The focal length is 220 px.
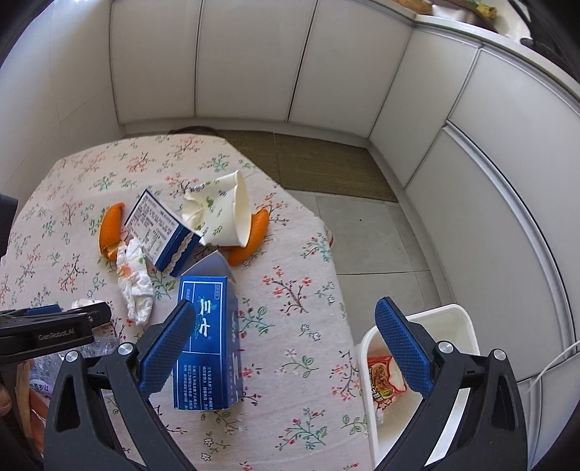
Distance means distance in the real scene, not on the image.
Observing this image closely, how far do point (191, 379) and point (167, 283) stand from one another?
122 millimetres

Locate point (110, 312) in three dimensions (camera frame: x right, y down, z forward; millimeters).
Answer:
(-163, 68, 152)

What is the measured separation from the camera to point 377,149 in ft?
2.960

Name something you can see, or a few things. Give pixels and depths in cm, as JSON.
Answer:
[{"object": "red wrapper", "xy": [384, 377], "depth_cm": 35.2}, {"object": "white bin", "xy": [453, 319], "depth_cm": 26.7}, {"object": "blue carton", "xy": [208, 341], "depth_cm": 14.5}]

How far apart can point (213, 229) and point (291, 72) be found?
0.793 meters

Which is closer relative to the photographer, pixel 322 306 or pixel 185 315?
pixel 185 315

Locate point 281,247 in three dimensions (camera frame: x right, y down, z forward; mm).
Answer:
(-5, 9, 273)

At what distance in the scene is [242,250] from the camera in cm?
24.2

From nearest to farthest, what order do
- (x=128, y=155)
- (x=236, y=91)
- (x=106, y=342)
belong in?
(x=106, y=342), (x=128, y=155), (x=236, y=91)

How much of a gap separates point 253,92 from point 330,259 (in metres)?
0.794

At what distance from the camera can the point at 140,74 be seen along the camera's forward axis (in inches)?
22.33

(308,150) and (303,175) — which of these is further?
(308,150)

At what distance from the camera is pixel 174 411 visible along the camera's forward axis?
14.1 centimetres

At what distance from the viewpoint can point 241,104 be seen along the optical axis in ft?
2.593

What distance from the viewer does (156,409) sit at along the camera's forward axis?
0.448 feet

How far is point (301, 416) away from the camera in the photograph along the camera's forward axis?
0.531 ft

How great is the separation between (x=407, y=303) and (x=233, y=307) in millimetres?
555

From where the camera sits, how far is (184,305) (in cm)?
9.8
